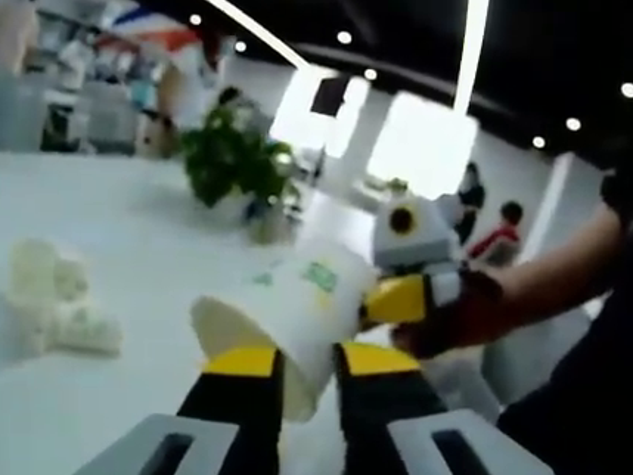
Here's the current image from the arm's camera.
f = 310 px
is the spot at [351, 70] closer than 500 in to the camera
yes
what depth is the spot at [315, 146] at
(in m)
5.291 m
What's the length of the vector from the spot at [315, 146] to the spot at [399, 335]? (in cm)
527.6 cm
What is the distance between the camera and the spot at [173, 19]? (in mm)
4193 mm
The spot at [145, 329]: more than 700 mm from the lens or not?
no
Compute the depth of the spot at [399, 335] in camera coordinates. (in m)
0.283 m
